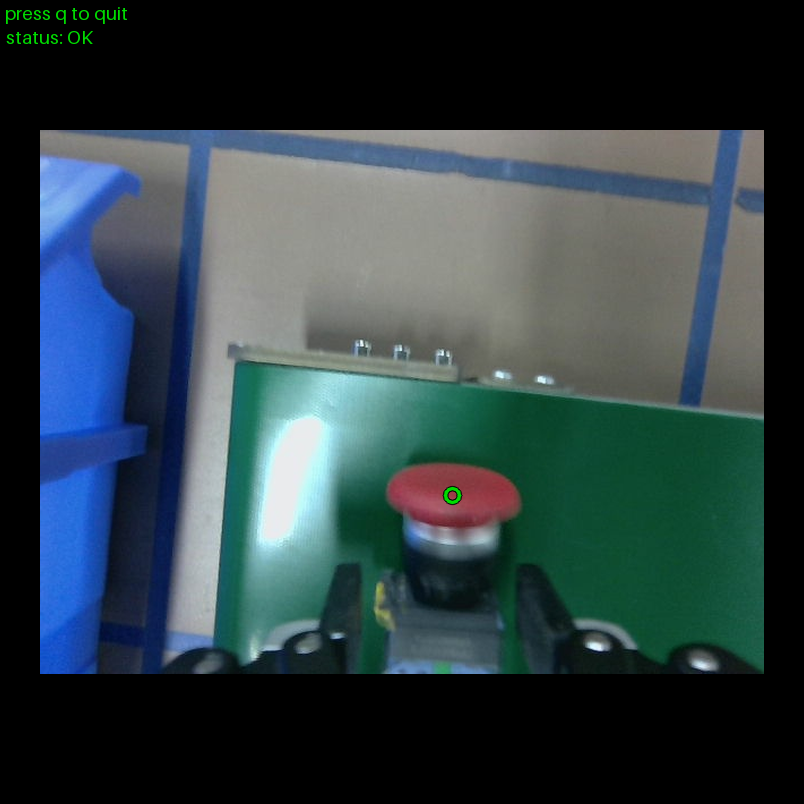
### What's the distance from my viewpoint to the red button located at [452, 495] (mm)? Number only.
160

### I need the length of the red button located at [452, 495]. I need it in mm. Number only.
43

